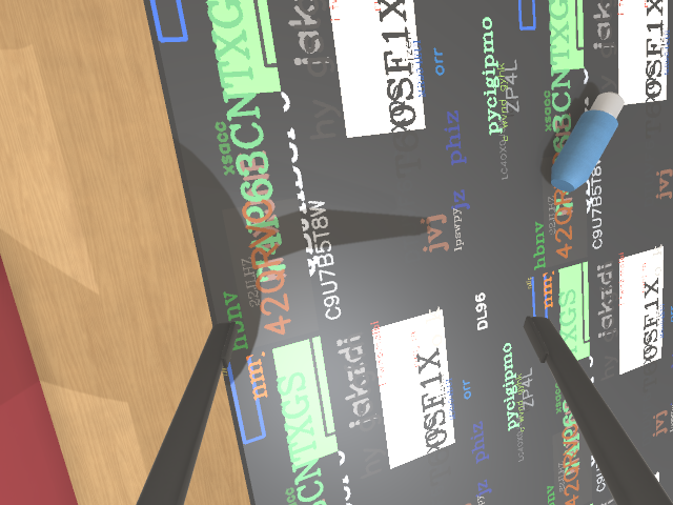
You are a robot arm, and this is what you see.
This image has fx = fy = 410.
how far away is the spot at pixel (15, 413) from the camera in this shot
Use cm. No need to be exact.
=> The spot at pixel (15, 413) is at a depth of 65 centimeters.
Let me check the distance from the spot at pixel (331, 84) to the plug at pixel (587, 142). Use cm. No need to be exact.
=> Straight-line distance, the spot at pixel (331, 84) to the plug at pixel (587, 142): 13 centimeters.
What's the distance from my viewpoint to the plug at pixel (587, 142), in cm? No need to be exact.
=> Relative to the camera, the plug at pixel (587, 142) sits at a depth of 20 centimeters.
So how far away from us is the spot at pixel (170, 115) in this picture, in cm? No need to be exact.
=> Seen from the camera, the spot at pixel (170, 115) lies at a depth of 15 centimeters.
